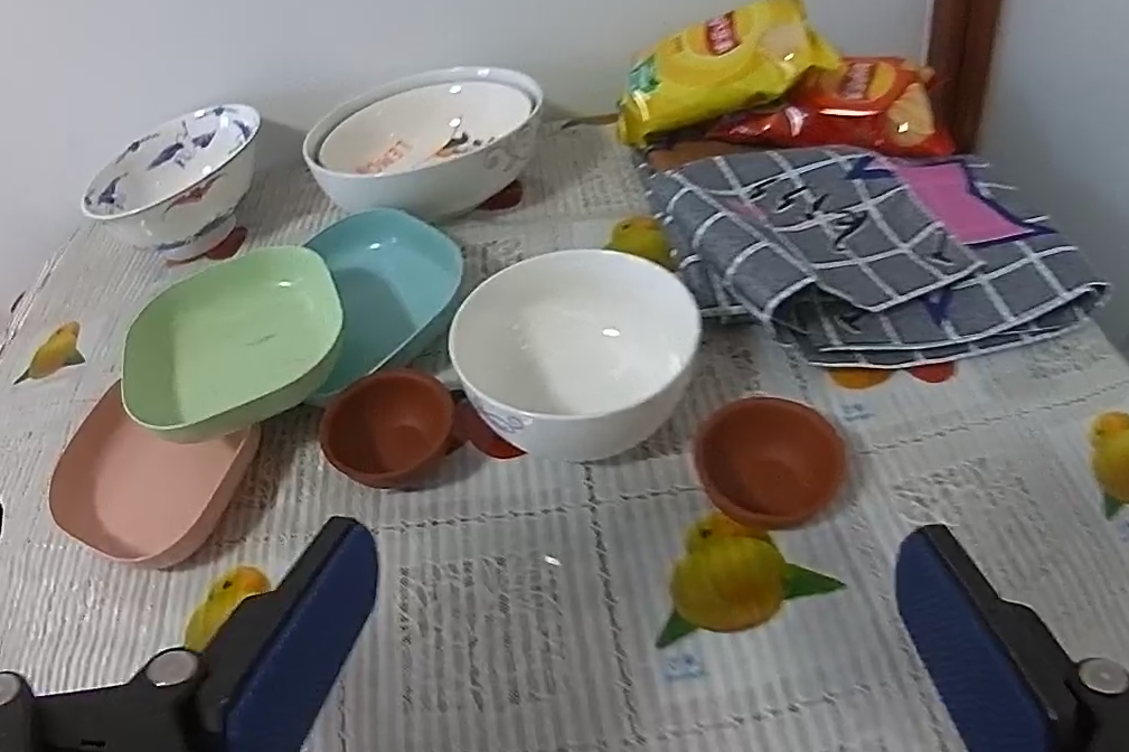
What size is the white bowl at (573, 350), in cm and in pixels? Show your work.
Actual size ≈ 12.2 cm
Edge pixels: (473, 408), (692, 294)
Apparent size = √((692 − 473)² + (408 − 294)²) = 247 px
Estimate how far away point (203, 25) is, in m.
0.50
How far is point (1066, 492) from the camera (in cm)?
31.3
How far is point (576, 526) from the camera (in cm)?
32.0
